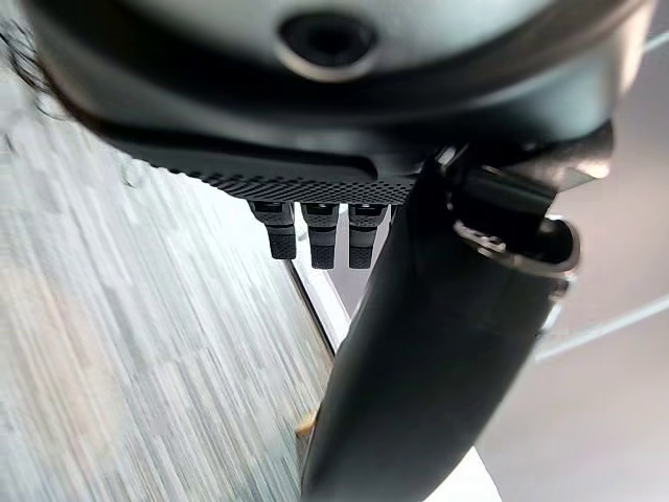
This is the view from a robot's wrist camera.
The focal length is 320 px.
the spot at (259, 260) depth (from camera) (cm):
164.2
3D distance between the spot at (160, 226) and the spot at (402, 289) (cm):
130.1
more distant of the spot at (361, 436) / the spot at (178, 191):
spot at (178, 191)
dist the spot at (464, 156) to the spot at (259, 260) (cm):
165.3
true distance the spot at (361, 436) to the spot at (346, 180) (cm):
6.3
